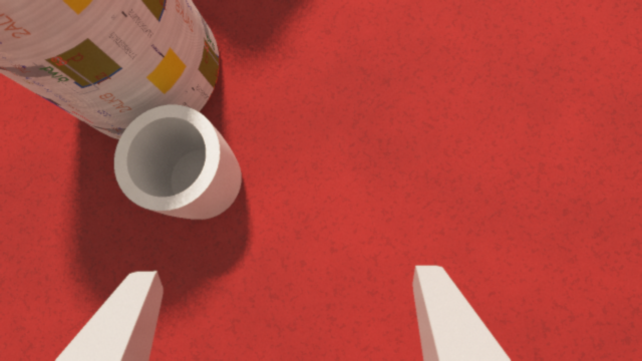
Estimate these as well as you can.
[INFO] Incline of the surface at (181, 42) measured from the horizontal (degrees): 90
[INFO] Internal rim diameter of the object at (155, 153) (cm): 3
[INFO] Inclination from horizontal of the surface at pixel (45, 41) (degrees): 90
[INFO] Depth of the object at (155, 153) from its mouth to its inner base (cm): 3
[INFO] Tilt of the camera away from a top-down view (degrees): 15
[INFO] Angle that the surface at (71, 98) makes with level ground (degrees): 90
